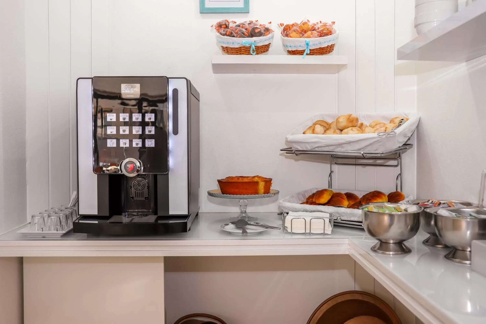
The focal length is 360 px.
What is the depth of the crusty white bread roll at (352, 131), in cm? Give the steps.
Endpoints: (341, 131), (362, 130)
True size ≈ 7.8 cm
Size in the image = √((362 − 341)² + (131 − 130)²) = 21 px
Depth = focal length × true size / size in the image = 360 × 7.8 / 21 = 133.7 cm
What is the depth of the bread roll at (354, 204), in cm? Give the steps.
Endpoints: (348, 208), (360, 200)
True size ≈ 5.5 cm
Size in the image = √((360 − 348)² + (208 − 200)²) = 14 px
Depth = focal length × true size / size in the image = 360 × 5.5 / 14 = 141.4 cm
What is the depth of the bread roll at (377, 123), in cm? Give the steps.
Endpoints: (369, 124), (384, 124)
True size ≈ 6.1 cm
Size in the image = 384 − 369 = 15 px
Depth = focal length × true size / size in the image = 360 × 6.1 / 15 = 146.4 cm
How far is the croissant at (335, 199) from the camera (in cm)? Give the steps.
Endpoints: (326, 203), (348, 205)
True size ≈ 8.1 cm
Size in the image = √((348 − 326)² + (205 − 203)²) = 22 px
Depth = focal length × true size / size in the image = 360 × 8.1 / 22 = 132.5 cm
